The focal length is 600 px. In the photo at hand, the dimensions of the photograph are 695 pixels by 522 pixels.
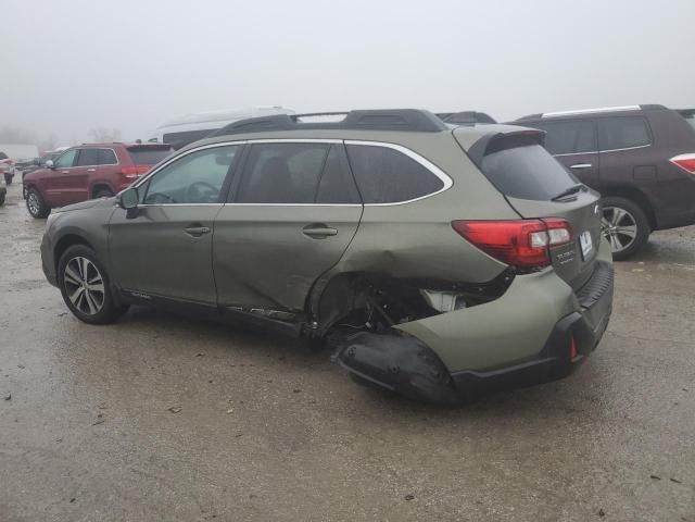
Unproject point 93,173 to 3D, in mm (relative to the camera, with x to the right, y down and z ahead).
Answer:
(-5290, -1824, 12586)

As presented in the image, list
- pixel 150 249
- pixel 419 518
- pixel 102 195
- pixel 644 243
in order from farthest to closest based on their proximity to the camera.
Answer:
pixel 102 195 → pixel 644 243 → pixel 150 249 → pixel 419 518

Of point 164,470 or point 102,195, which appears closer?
point 164,470

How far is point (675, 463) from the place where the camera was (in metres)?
2.88

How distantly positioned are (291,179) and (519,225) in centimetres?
156

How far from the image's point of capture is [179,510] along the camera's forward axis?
8.72ft

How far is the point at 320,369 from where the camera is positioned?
4.23 meters

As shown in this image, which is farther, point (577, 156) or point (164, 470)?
point (577, 156)

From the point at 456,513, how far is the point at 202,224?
2.61 metres

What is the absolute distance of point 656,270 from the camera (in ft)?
22.8

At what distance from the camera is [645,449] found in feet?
9.90

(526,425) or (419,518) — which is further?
(526,425)

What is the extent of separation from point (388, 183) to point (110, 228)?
255cm

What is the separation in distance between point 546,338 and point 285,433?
4.88ft

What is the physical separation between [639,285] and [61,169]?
12281 mm

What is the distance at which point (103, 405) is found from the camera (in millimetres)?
3715

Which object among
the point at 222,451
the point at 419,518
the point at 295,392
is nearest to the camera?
the point at 419,518

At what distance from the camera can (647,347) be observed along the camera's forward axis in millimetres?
4453

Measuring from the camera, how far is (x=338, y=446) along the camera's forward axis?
318 cm

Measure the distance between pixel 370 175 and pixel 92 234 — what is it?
2.65 meters

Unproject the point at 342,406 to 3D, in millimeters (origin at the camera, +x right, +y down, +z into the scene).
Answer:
(-30, 878, 3652)

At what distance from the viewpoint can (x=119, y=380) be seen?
161 inches

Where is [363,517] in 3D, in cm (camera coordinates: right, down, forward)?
(7, 110, 258)
